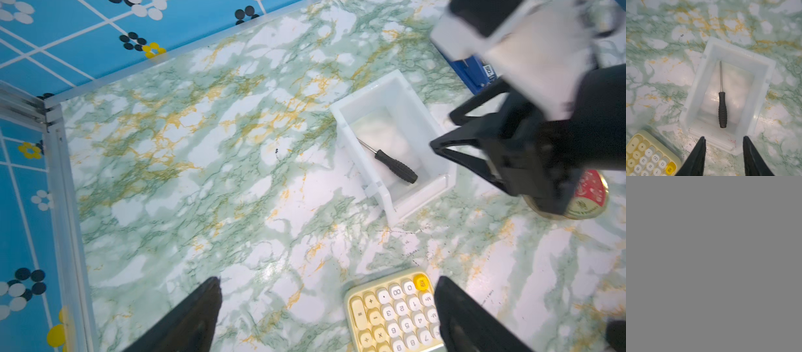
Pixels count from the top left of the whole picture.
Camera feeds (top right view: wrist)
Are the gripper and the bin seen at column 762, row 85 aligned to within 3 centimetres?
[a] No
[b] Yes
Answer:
a
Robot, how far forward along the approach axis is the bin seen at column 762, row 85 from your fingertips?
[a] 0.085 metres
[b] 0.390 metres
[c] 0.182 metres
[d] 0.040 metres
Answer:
a
